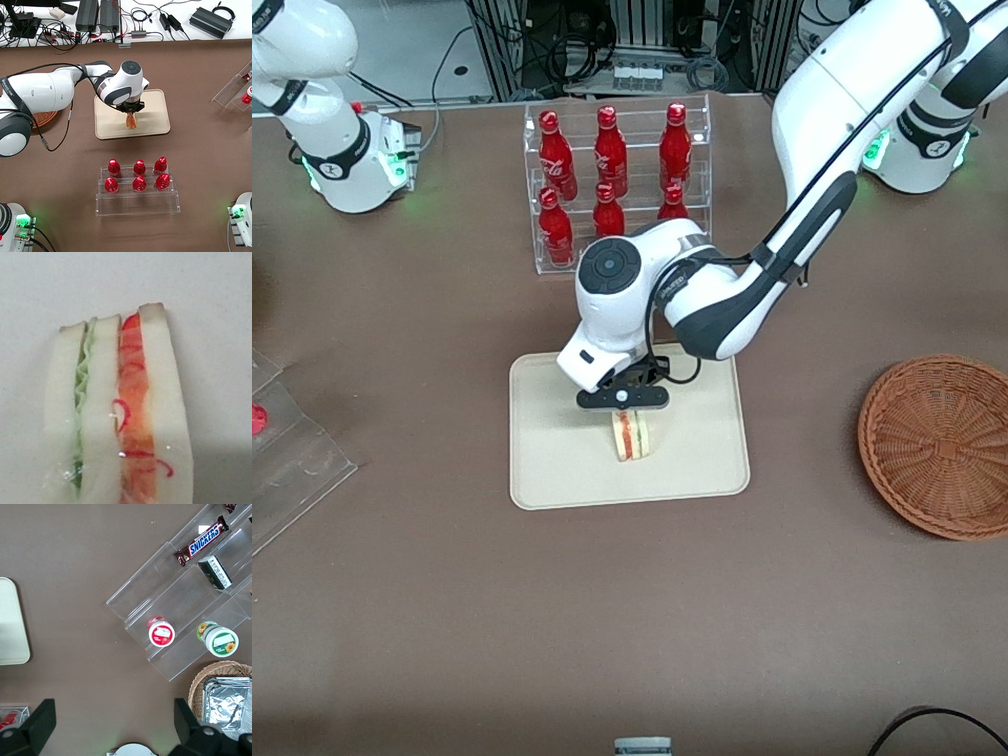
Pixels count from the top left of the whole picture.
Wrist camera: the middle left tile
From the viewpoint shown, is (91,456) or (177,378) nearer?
(91,456)

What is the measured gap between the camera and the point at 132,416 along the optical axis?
15.0cm

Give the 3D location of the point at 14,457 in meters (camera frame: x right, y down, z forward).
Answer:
(-0.052, 0.037, 0.216)

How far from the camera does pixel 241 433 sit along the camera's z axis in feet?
0.680

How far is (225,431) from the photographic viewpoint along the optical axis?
8.18 inches

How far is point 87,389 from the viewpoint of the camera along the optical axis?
0.529 ft

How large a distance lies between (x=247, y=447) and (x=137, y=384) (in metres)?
0.075

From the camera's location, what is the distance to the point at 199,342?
0.685 ft

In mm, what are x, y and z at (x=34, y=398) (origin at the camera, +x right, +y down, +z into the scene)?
(-42, 10, 215)

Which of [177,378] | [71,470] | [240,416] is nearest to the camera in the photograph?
[71,470]

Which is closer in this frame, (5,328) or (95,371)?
(95,371)

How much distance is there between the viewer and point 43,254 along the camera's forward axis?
0.213 meters

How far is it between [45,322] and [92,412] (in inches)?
2.96

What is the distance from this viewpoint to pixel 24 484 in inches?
8.48

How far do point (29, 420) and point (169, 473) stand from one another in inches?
3.84

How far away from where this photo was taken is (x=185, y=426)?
14.7 centimetres

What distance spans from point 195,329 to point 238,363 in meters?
0.025
